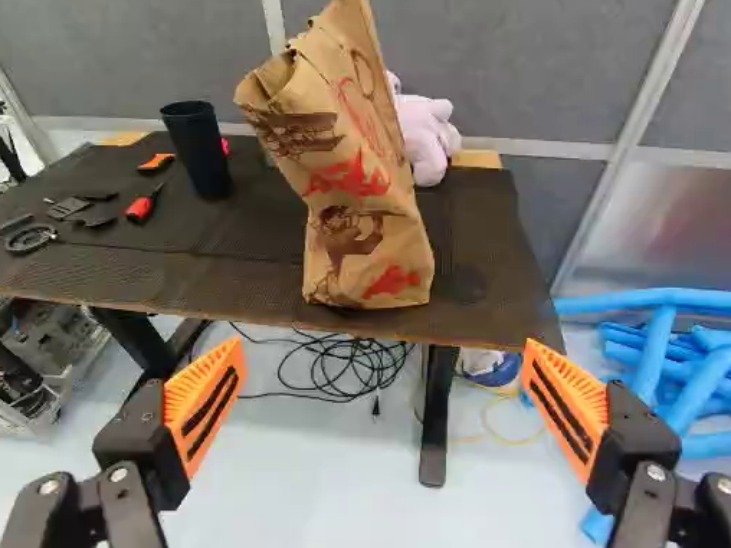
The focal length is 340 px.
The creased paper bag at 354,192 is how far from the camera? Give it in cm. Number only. 36
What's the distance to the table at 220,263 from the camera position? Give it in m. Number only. 0.59
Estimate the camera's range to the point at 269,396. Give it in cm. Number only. 111
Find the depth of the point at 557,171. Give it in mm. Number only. 932
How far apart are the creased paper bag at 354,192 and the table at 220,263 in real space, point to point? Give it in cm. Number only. 33
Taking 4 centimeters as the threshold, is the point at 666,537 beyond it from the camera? yes
